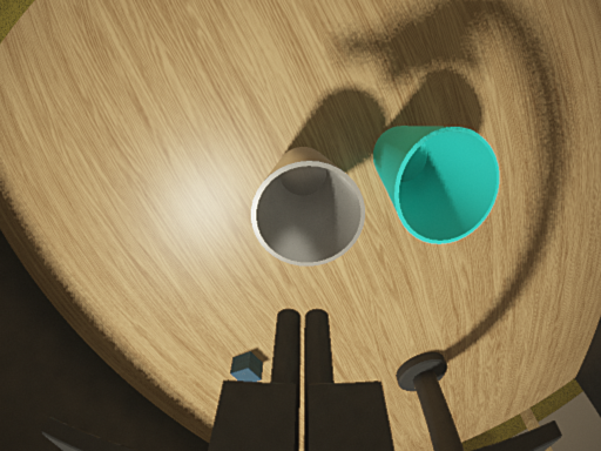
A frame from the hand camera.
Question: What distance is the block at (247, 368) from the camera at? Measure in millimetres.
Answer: roughly 376 mm

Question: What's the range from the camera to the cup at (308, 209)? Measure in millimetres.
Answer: roughly 276 mm

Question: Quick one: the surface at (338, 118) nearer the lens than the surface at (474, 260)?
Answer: yes

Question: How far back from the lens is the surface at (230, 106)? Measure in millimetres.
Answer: roughly 266 mm

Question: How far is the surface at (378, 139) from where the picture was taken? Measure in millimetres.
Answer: roughly 281 mm

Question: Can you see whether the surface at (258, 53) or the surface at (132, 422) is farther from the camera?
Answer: the surface at (132, 422)

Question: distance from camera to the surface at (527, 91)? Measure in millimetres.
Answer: roughly 255 mm

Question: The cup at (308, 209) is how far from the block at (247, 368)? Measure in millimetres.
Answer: roughly 248 mm

